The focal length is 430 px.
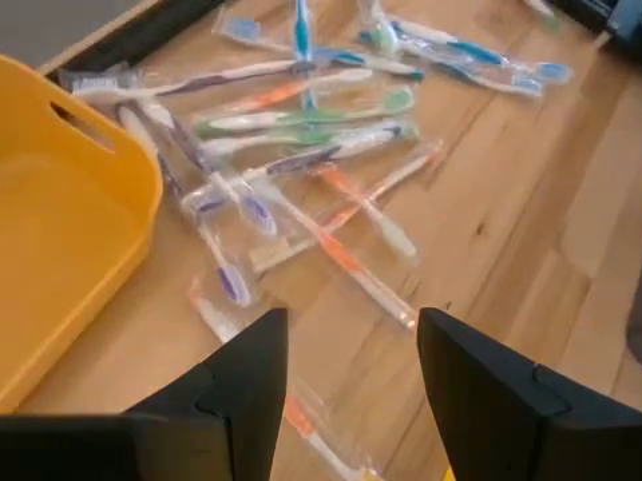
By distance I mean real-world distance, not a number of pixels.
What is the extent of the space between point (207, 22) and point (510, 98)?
290 mm

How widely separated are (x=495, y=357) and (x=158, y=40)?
36.6 centimetres

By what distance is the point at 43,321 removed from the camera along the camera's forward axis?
0.848 feet

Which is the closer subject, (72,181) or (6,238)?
(6,238)

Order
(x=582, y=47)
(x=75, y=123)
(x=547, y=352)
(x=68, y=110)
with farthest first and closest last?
(x=582, y=47) → (x=547, y=352) → (x=75, y=123) → (x=68, y=110)

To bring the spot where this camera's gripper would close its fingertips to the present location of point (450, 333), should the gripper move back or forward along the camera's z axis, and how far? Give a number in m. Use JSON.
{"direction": "back", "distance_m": 0.022}

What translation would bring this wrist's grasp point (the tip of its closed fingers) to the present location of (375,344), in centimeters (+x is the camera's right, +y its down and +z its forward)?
(2.7, 5.1, 18.8)

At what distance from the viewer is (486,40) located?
0.445 m

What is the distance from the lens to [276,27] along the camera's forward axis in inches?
15.25

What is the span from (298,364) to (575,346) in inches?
8.52

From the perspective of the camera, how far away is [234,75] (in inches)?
13.52

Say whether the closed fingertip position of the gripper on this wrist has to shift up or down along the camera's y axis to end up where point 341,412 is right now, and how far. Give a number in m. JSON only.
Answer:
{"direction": "down", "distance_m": 0.090}

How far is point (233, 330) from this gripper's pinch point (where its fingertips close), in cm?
18.6

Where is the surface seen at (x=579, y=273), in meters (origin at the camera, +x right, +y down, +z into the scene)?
(0.216, 0.027, 0.358)

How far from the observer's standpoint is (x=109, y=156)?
263 mm

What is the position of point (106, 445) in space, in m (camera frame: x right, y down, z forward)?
(-0.017, 0.016, 0.034)

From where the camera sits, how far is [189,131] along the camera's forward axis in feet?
1.020

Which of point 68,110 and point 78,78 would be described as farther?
point 78,78

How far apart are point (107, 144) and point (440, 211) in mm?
248

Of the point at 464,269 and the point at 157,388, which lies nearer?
the point at 157,388

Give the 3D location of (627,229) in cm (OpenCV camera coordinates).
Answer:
(27.8, -1.0, 38.9)

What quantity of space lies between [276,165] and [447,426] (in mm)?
257

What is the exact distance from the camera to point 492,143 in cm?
39.3

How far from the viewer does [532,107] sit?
1.385 feet

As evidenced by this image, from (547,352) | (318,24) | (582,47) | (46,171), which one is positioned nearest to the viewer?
(46,171)

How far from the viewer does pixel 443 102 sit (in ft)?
1.309

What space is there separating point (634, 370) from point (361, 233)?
0.239m
